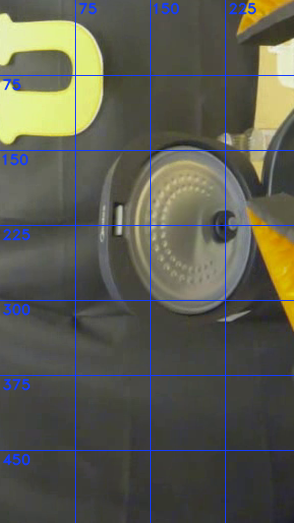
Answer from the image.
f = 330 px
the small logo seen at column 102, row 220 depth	347 millimeters.
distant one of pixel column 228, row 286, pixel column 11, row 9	Pixel column 11, row 9.
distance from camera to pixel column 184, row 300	398 millimeters.
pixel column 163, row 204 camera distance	403 millimeters.
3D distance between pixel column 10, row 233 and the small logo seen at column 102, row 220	720 millimeters.
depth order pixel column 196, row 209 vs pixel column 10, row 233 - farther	Pixel column 10, row 233.
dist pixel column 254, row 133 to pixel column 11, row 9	746 millimeters.
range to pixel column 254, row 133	548 millimeters.
